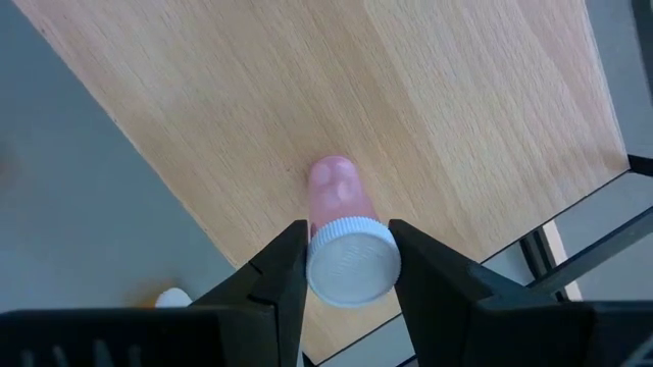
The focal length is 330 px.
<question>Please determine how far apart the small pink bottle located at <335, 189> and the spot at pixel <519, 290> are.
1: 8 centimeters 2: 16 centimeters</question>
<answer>1</answer>
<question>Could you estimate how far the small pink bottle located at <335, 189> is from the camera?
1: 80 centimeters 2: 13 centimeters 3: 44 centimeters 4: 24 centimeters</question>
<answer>2</answer>
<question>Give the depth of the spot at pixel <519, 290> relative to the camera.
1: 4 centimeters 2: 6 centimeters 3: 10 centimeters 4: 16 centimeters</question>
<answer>2</answer>
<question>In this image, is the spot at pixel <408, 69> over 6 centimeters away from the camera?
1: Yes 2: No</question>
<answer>1</answer>
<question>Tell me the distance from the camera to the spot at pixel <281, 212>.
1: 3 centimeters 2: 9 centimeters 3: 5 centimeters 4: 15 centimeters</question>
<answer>4</answer>
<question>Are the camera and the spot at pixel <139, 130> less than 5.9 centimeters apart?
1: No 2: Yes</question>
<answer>1</answer>
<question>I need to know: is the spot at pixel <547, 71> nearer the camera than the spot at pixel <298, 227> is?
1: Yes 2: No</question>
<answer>2</answer>
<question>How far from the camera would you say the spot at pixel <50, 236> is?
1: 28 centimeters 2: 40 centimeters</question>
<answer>1</answer>
